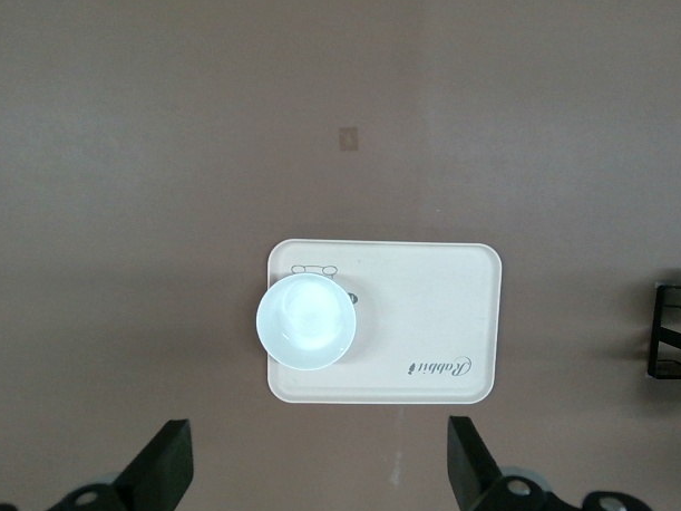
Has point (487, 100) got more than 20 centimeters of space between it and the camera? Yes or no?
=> Yes
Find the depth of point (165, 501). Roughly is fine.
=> 13 centimeters
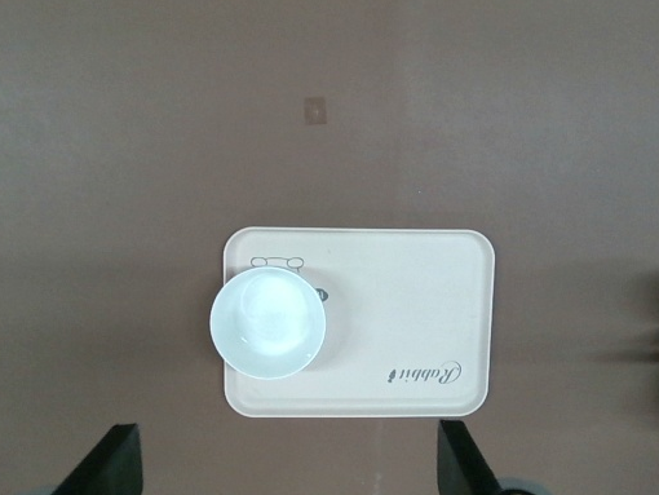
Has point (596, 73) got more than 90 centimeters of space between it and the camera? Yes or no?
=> No
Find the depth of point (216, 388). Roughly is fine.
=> 58 centimeters
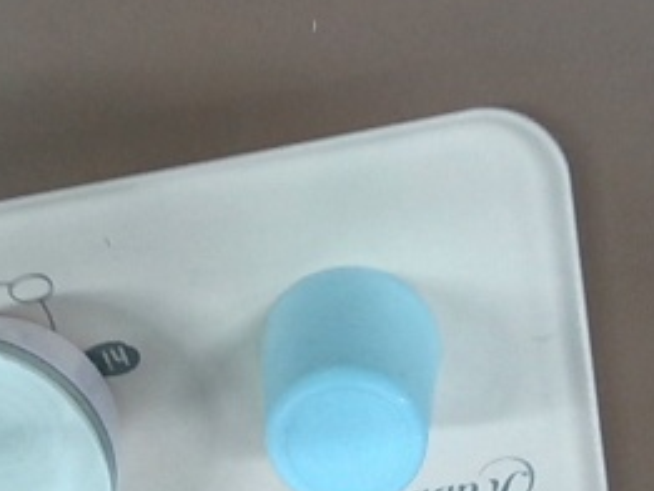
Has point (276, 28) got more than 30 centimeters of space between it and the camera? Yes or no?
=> Yes
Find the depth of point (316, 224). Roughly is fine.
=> 40 centimeters
